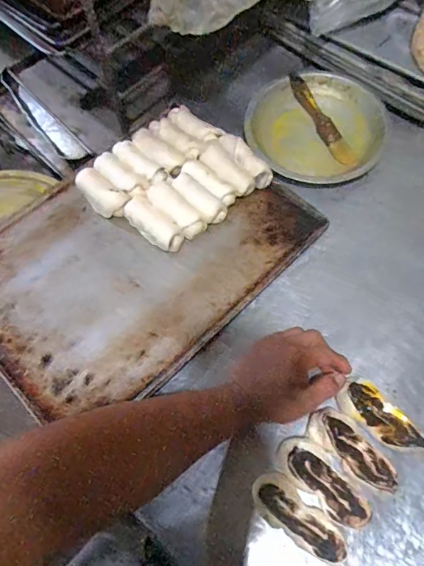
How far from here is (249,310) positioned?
0.560m

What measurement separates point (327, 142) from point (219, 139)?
0.549 ft

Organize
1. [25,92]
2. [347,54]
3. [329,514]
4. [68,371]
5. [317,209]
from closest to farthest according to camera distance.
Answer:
[329,514] → [68,371] → [317,209] → [347,54] → [25,92]

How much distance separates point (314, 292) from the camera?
1.861 feet

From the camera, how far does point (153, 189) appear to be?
608 mm

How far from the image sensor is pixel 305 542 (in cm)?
43.5

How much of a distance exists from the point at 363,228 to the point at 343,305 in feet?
0.380

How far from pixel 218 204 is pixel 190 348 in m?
0.203

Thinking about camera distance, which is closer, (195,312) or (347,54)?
(195,312)

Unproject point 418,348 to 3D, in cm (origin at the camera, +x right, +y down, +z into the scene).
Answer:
(25.9, 8.3, 53.8)

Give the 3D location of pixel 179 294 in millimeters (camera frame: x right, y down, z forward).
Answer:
(-43, 15, 565)

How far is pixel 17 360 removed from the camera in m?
0.531

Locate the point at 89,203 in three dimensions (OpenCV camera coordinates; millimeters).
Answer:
(-176, -115, 616)

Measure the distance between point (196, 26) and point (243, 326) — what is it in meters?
0.359

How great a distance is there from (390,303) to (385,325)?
31mm

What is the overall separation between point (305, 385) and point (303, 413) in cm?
3.1

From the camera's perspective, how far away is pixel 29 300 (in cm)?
55.3

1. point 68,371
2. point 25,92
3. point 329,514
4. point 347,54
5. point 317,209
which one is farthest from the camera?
point 25,92

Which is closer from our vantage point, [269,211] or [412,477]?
[412,477]

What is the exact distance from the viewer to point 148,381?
0.521 meters

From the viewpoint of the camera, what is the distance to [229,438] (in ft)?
1.506

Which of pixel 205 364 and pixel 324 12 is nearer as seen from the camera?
pixel 205 364

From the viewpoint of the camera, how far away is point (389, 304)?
1.830ft
